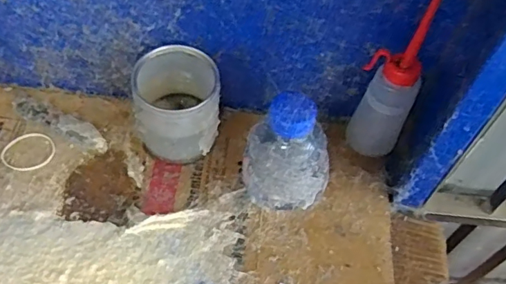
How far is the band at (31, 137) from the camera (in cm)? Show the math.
Opposite edges: (0, 152), (55, 152)
Physical span ≈ 5.7 cm
Apparent span = 55 - 0 = 55 px
Focal length ≈ 490 px
Depth = focal length · physical span / apparent span = 490 · 5.7 / 55 = 50.8 cm
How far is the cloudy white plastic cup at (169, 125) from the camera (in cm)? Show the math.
Opposite edges: (175, 44), (175, 163)
Physical span ≈ 12.1 cm
Apparent span = 163 - 44 = 119 px
Depth = focal length · physical span / apparent span = 490 · 12.1 / 119 = 49.8 cm
